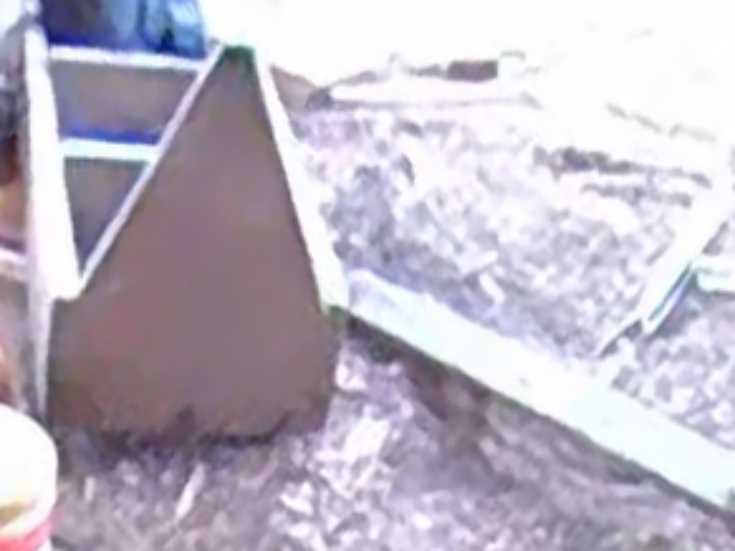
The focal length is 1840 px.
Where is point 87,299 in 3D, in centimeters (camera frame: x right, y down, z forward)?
(-15.4, 1.4, 103.1)

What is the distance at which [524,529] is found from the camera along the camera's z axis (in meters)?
1.048

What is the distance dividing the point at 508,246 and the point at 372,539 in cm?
36.5

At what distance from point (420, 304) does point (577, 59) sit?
47.6 cm

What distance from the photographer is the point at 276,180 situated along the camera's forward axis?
3.371 ft

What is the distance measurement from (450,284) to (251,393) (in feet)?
0.806

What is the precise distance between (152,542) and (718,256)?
1.719 ft

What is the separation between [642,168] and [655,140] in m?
0.065

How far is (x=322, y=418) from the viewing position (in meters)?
1.126

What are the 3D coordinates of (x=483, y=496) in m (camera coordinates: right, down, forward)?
(0.068, 0.130, 1.076)

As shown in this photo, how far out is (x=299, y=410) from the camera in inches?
43.99

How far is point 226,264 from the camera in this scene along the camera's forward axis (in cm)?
104.8

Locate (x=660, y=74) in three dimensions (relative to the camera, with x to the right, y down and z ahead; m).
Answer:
(0.259, -0.178, 1.625)

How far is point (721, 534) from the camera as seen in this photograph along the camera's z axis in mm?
1039

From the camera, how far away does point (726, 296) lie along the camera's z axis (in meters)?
1.302

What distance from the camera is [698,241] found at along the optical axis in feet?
4.479

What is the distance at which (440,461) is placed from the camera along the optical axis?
43.69 inches

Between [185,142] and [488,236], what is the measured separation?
1.323ft
